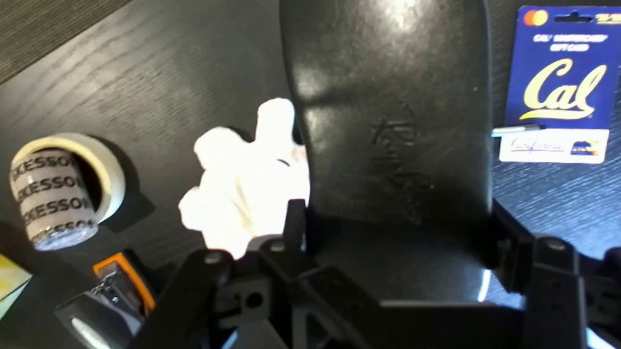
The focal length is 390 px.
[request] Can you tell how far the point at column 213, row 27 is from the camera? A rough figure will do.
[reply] 14 inches
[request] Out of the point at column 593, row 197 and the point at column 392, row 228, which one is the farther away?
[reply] the point at column 593, row 197
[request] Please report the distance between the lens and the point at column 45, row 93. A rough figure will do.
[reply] 14 inches
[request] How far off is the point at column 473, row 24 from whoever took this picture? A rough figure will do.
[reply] 5 inches
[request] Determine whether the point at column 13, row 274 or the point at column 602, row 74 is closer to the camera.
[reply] the point at column 602, row 74
